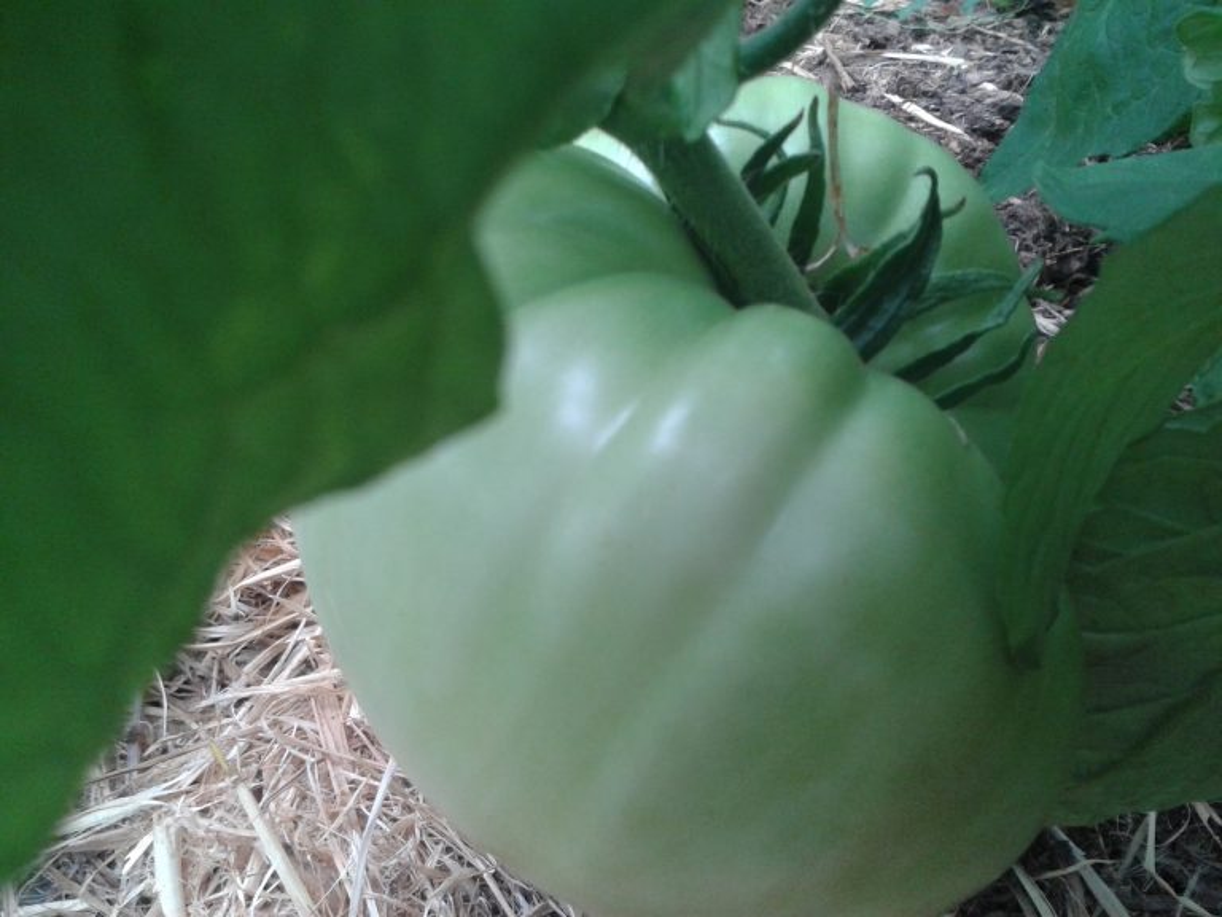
If you stretched a string from the green tomato at (885, 217) straight to the green sepal at (887, 280), how long would it be? No need to be exact.

4 centimetres

Teleop here, how wide is the plant stem at (723, 220) so I can set the jaws? No need to be exact.

1 centimetre

quick check: the green tomato at (885, 217) or the plant stem at (723, 220) closer to cam?

The plant stem

What is the depth value of the green sepal at (887, 280)? No need to be exact.

29 centimetres

